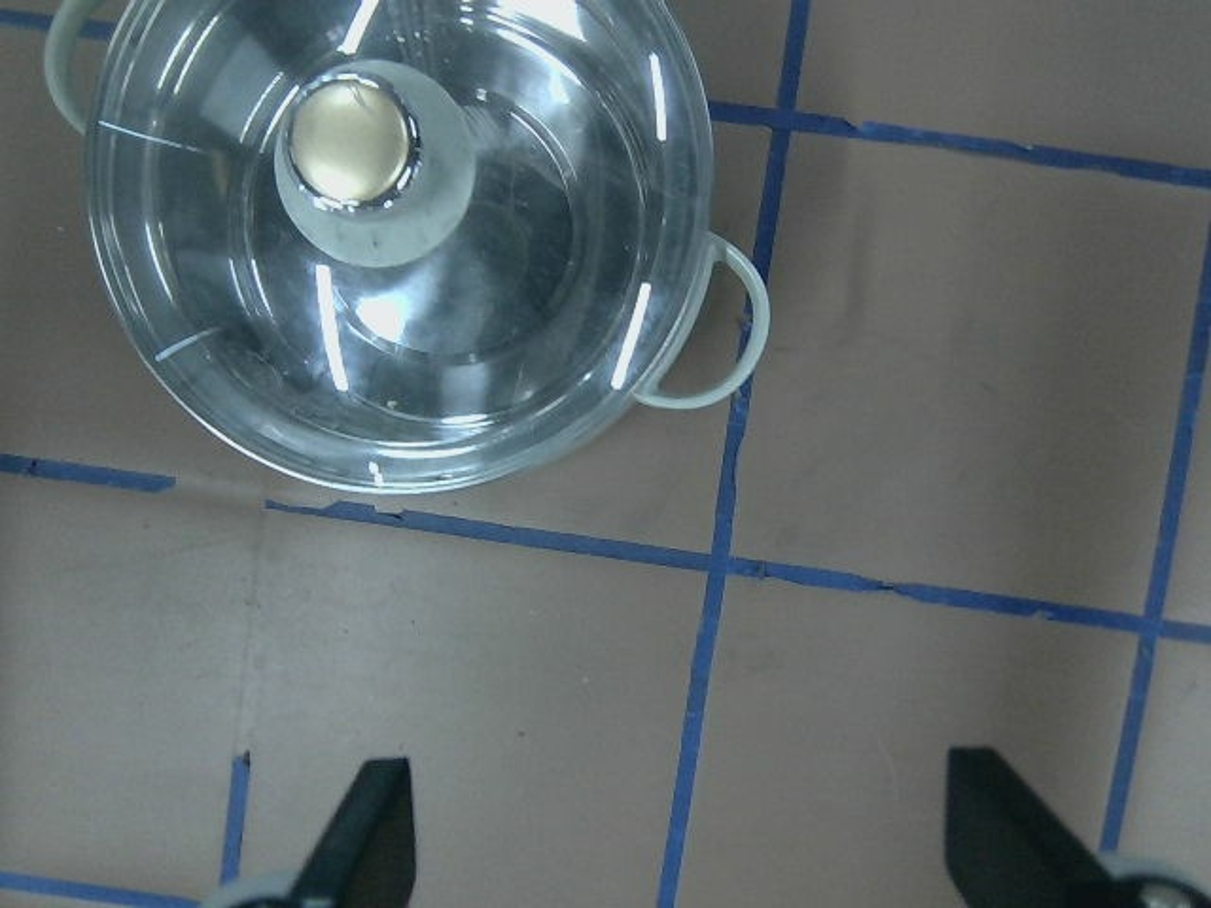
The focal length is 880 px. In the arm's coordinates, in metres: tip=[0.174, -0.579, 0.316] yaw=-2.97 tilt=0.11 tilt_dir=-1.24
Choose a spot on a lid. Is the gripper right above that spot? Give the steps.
Lid: pixel (402, 227)
Where the gripper would land: (645, 560)
Gap right in the image: about -0.082 m
Gap up in the image: about 0.136 m
Image right, in the arm's axes = (cos(yaw), sin(yaw)) = (cos(-2.97), sin(-2.97)) = (-0.985, -0.171)
Image up, in the arm's axes = (-sin(yaw), cos(yaw)) = (0.171, -0.985)
Move = gap right * image right + gap up * image up = -0.082 * (-0.985, -0.171) + 0.136 * (0.171, -0.985) = (0.104, -0.120) m
Target = tip + move = (0.174, -0.579) + (0.104, -0.120) = (0.278, -0.699) m
Length of the move = sqrt(0.104^2 + (-0.120)^2) = 0.159 m
Lined up (within 0.02 m)? 0.159 >= 0.02, so no
